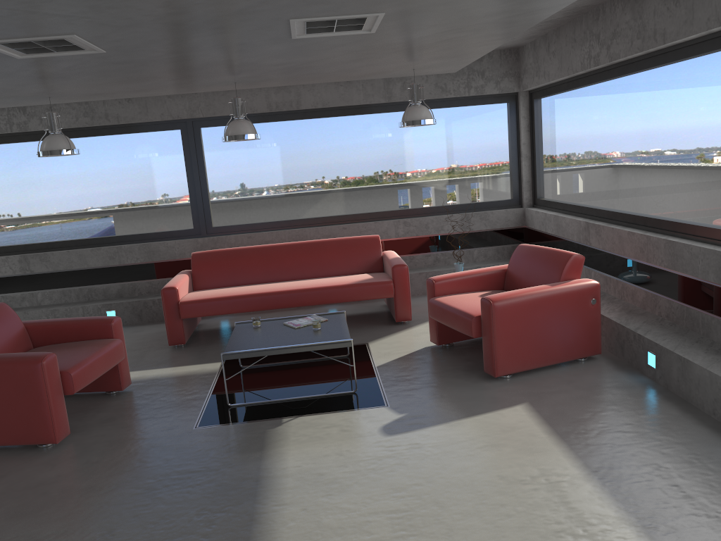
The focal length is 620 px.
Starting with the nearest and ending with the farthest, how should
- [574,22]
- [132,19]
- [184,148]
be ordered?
[132,19]
[574,22]
[184,148]

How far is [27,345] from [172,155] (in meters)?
3.45

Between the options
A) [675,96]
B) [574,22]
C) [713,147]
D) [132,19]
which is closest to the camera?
[132,19]

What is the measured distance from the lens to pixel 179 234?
8.05 meters

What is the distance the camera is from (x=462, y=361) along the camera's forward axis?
544 cm

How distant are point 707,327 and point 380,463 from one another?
8.75 ft

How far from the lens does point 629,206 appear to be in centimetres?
591

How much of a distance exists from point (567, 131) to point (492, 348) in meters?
3.44

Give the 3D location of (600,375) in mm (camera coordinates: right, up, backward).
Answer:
(1856, -815, -4834)

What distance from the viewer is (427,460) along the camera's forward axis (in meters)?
3.75

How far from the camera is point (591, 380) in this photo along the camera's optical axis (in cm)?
476

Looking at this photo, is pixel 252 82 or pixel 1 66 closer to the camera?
pixel 1 66

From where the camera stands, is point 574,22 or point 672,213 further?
point 574,22

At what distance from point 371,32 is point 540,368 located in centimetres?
292

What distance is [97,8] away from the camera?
3.06 metres

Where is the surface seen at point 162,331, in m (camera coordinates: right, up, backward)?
(-2.33, -0.72, -7.34)

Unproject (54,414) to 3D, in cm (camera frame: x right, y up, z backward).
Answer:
(-212, -100, -432)

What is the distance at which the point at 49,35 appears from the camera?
353 centimetres

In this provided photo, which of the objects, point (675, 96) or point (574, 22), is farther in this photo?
point (574, 22)

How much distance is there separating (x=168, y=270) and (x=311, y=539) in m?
5.59

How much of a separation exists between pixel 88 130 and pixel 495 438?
20.8ft

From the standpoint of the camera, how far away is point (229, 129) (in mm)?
6179

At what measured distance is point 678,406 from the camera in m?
4.18
